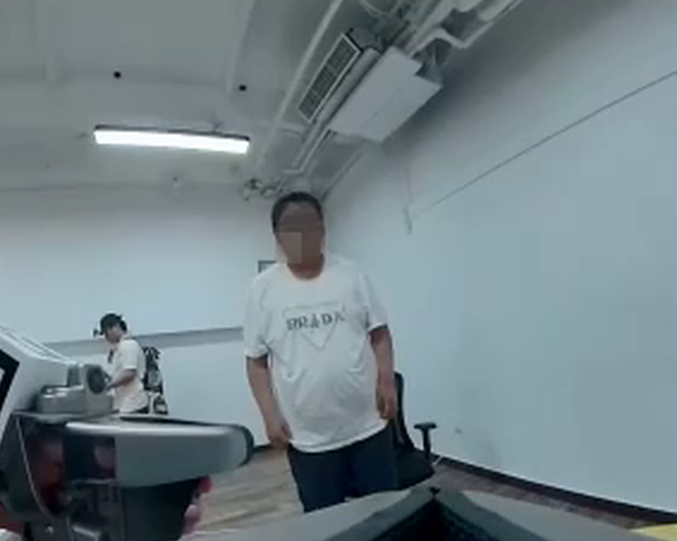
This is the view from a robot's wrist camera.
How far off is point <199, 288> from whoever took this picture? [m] 4.182 metres.
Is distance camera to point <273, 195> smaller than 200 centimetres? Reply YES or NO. NO.
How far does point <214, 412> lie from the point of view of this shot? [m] 3.990 metres.
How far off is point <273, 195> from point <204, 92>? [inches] 62.5 inches.
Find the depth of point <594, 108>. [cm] 153.6 centimetres.
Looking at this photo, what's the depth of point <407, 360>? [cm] 312.5 centimetres.
